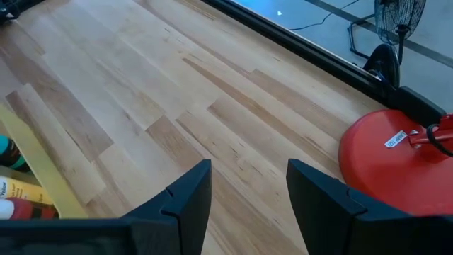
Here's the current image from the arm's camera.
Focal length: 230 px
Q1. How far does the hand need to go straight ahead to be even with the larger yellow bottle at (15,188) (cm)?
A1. 11.9 centimeters

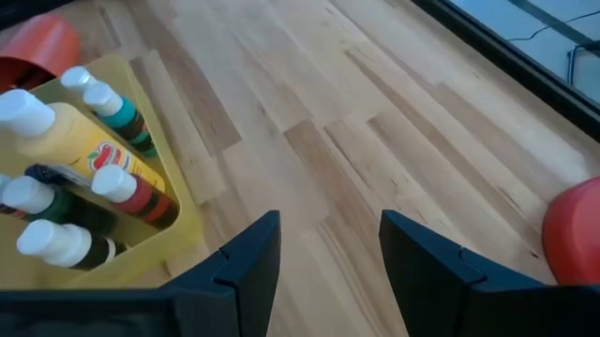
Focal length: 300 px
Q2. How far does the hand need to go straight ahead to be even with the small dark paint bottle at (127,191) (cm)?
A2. 13.4 centimeters

